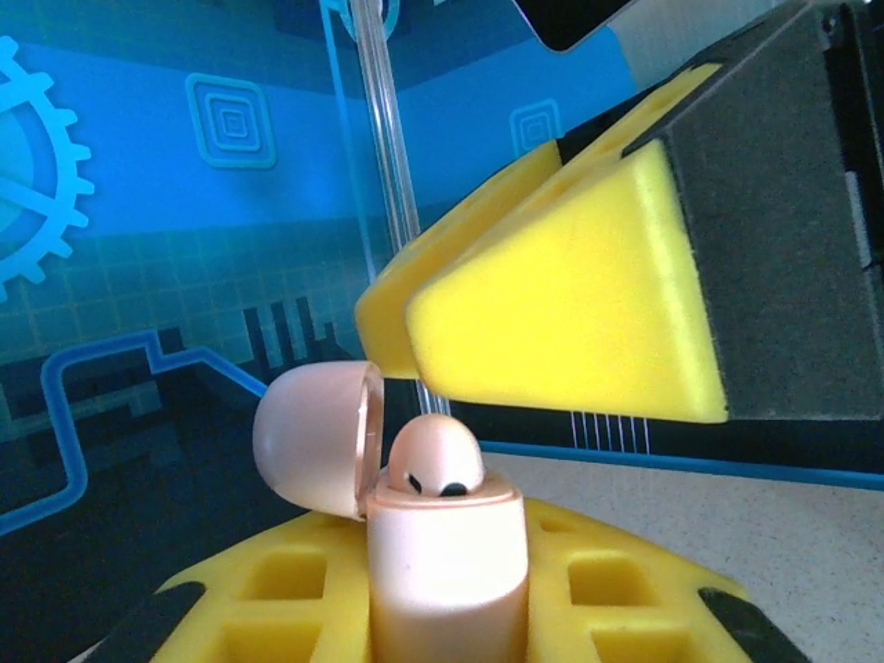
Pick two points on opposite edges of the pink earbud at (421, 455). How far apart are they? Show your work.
True size ~ 1.1 cm
Opposite edges: (390, 455), (481, 455)
Size in pixels = 481 - 390 = 91 px
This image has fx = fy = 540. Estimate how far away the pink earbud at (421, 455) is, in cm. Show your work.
Depth = focal length * true size / size in pixels = 540 * 1.1 / 91 = 6.5 cm
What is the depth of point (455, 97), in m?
0.831
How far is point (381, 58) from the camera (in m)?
0.877
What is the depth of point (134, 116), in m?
0.603
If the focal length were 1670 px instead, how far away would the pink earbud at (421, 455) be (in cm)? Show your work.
Depth = focal length * true size / size in pixels = 1670 * 1.1 / 91 = 20.2 cm
